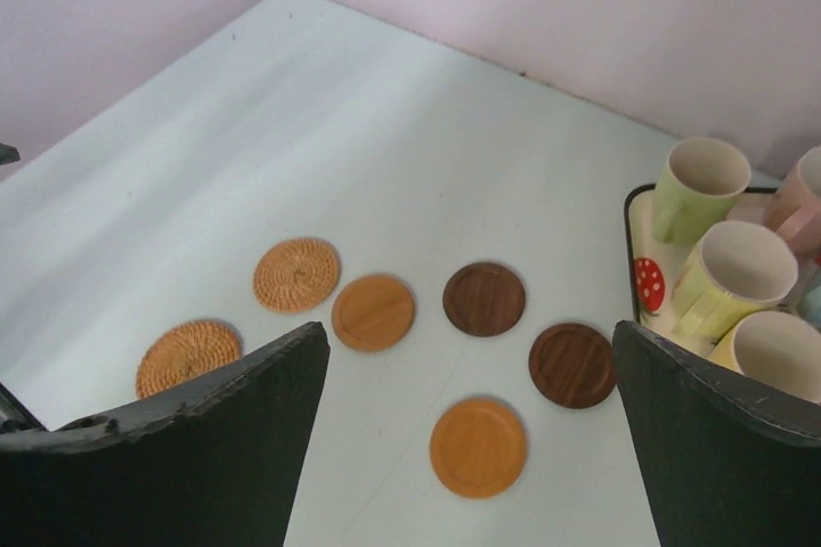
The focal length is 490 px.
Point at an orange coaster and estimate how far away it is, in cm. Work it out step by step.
Pixel: (478, 443)
Edges: (478, 398), (478, 497)
Apparent span = 497 − 398 = 99 px
Physical span ≈ 8.9 cm
Depth = focal length × physical span ÷ apparent span = 490 × 8.9 ÷ 99 = 44.1 cm
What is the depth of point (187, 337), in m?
0.529
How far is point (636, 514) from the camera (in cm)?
42.7
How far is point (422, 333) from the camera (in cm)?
52.3
